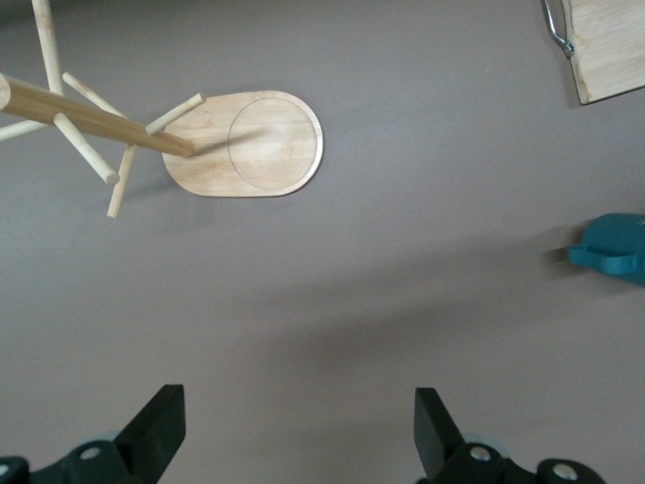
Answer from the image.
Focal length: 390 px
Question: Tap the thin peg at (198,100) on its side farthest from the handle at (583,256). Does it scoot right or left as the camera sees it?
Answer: right

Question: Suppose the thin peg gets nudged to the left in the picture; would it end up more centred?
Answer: no

